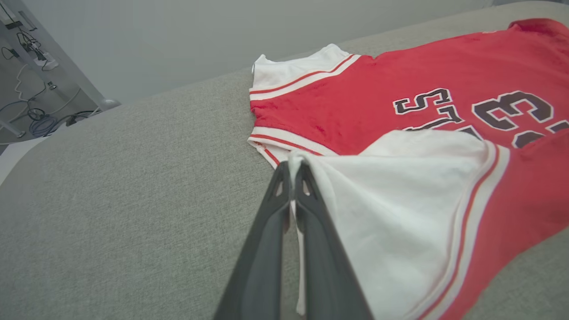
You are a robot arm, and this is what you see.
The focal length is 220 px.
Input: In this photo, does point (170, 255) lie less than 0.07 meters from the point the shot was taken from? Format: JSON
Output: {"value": false}
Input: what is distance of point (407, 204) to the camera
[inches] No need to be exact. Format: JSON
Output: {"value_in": 6}
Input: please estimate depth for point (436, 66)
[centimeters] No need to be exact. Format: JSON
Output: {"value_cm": 27}
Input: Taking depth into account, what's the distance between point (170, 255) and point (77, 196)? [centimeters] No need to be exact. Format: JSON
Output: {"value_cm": 13}
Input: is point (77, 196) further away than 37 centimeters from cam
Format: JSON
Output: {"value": false}
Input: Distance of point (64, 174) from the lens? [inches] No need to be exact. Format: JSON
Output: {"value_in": 9}
